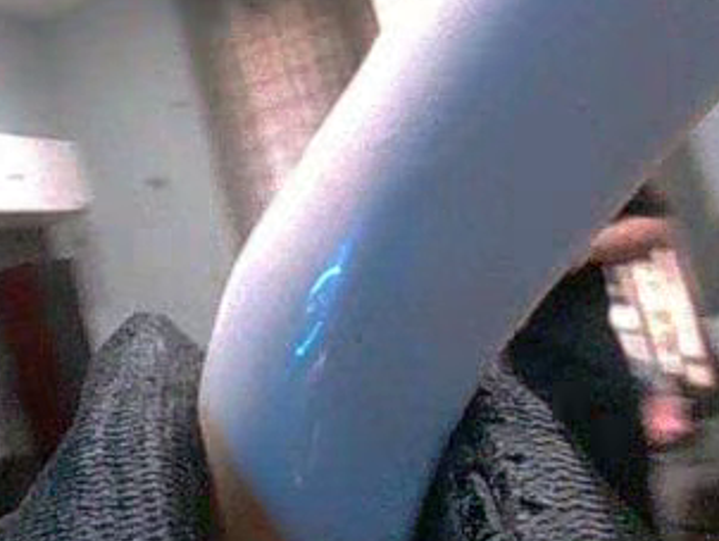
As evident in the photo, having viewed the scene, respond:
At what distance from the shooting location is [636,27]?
0.242 feet

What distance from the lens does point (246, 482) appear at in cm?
7.6

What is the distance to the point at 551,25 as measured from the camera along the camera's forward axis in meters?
0.073

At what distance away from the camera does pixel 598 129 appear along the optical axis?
7.5 cm

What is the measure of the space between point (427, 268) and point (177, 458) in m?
0.025

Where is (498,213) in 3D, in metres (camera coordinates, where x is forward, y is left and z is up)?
(0.075, -0.010, 0.004)

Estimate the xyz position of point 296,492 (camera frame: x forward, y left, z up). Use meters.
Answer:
(0.074, 0.005, -0.017)

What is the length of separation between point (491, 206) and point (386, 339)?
0.042 feet

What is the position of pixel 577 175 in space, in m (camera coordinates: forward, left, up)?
(0.076, -0.016, 0.007)

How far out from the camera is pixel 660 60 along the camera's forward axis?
75mm

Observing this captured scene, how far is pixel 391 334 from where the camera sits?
0.073m

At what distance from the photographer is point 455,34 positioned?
0.244 feet

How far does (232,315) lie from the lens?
8.1 cm

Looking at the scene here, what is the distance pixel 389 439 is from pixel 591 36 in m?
0.033

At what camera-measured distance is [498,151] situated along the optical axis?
7.4 cm
